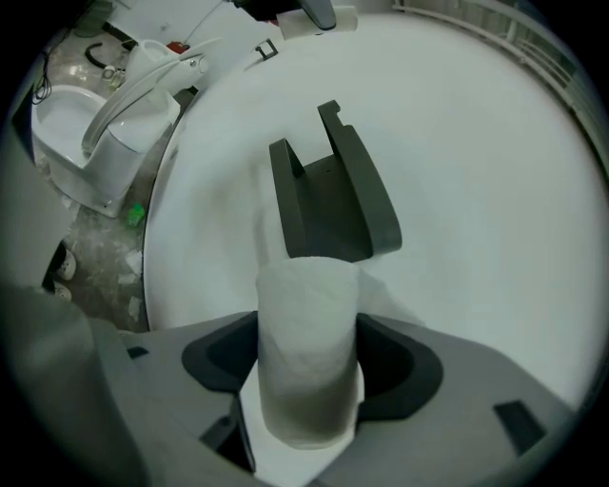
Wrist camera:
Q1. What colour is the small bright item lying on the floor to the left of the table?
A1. Green

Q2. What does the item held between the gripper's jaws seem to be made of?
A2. It seems to be made of paper.

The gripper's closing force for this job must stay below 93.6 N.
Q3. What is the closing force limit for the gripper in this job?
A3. The closing force must stay below 93.6 N.

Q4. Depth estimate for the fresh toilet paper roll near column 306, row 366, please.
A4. 6.4 cm

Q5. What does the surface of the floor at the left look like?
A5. Mottled and blotchy

